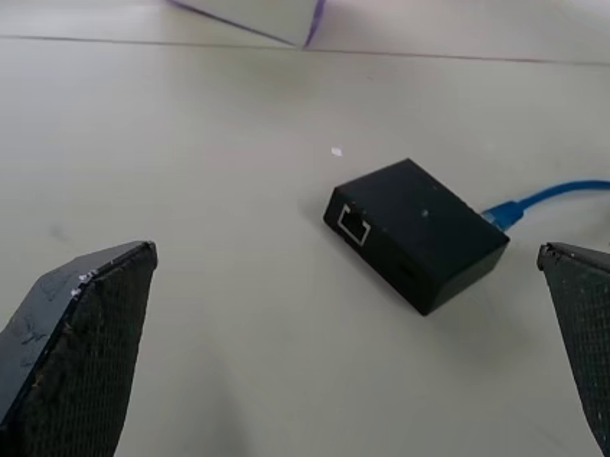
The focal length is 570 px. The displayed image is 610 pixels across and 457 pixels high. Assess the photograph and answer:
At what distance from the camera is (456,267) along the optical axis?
0.184 metres

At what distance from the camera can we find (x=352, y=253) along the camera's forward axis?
0.196m

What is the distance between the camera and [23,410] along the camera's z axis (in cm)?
5.7

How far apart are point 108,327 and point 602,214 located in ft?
0.781

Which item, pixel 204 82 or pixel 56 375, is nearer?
pixel 56 375

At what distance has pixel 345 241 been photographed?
0.654ft

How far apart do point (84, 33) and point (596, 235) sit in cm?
23.8

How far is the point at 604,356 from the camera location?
0.269ft

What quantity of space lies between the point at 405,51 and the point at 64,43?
0.185 meters

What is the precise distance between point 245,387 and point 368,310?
5.3cm

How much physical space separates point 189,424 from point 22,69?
0.161 m

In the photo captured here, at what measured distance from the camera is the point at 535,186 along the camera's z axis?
10.03 inches

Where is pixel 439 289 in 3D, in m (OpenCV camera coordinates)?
(0.042, 0.019, 0.179)

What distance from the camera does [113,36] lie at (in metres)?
0.253

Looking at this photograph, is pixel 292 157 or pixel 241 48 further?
pixel 241 48

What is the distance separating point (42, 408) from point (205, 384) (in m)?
0.079

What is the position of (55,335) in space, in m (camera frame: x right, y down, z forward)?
(-0.029, 0.012, 0.065)

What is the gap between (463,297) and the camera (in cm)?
19.5

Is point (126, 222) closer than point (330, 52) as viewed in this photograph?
Yes

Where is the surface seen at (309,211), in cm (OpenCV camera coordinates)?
(0.1, -0.6, 20.5)

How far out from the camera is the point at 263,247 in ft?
0.608

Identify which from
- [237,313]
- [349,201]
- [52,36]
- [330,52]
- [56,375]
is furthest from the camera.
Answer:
[330,52]

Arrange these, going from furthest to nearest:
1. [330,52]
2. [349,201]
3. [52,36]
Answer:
[330,52]
[52,36]
[349,201]
